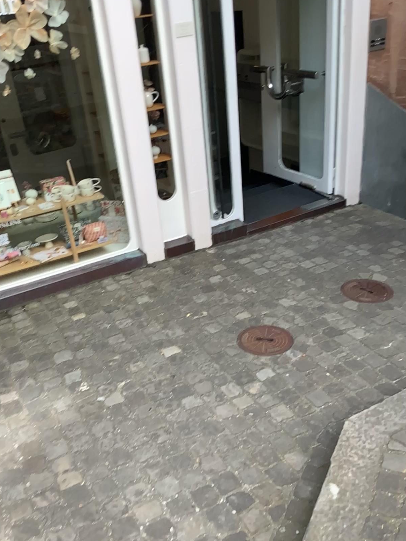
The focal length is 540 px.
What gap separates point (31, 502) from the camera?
6.48 ft

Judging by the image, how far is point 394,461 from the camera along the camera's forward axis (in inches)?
75.4

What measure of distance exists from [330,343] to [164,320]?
970 millimetres

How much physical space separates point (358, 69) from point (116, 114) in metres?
2.00

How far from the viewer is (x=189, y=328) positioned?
310cm

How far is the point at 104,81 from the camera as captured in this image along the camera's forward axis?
330cm

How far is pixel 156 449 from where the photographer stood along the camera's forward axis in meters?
2.21

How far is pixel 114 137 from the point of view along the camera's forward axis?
346 centimetres

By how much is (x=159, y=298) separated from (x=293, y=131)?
7.39 ft

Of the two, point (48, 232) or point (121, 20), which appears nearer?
point (121, 20)

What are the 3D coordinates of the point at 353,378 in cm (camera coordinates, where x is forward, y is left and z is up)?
(259, -72, -52)

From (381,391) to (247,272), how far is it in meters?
1.45

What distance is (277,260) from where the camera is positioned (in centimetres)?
386

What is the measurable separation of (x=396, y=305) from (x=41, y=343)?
2.11 meters

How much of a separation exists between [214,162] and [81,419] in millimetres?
2302

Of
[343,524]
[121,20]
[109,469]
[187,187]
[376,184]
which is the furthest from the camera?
[376,184]

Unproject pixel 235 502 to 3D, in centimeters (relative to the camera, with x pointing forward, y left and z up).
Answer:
(194, -12, -84)

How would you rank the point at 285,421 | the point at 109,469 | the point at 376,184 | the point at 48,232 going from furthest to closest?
the point at 376,184 → the point at 48,232 → the point at 285,421 → the point at 109,469

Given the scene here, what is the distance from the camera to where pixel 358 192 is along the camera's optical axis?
4748mm

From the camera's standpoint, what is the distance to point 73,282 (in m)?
3.66

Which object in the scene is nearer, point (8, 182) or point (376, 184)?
point (8, 182)

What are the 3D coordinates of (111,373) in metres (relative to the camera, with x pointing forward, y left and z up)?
(2.73, 0.47, -0.53)

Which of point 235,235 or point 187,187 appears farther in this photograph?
point 235,235
